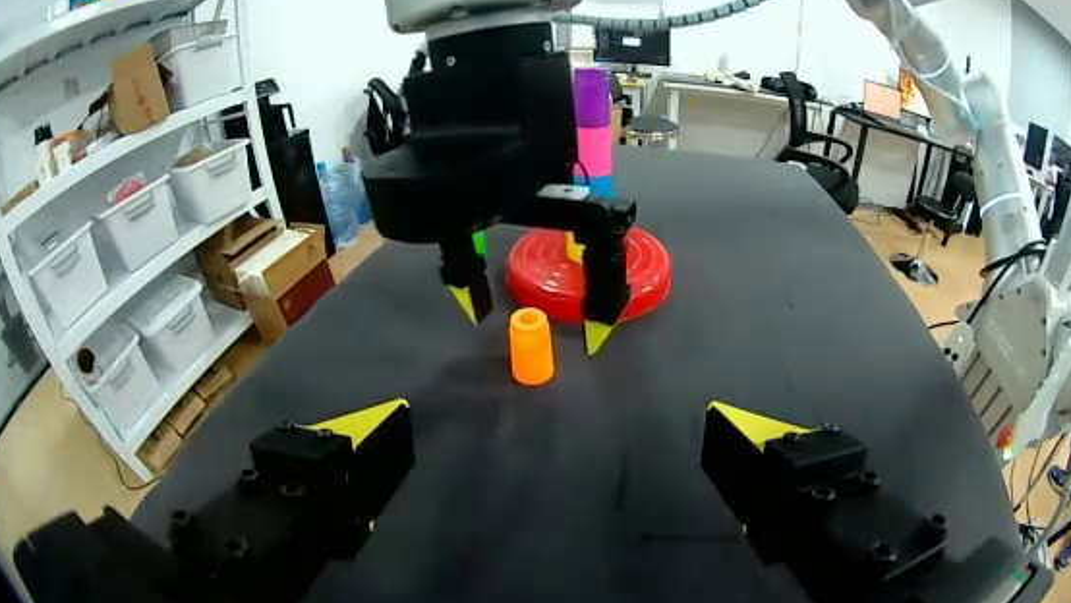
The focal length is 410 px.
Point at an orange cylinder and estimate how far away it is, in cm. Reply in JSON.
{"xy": [532, 358], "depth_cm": 29.1}
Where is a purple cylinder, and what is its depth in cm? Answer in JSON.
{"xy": [592, 87], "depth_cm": 30.5}
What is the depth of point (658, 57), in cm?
252.0
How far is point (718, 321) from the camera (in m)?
0.369
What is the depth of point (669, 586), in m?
0.161
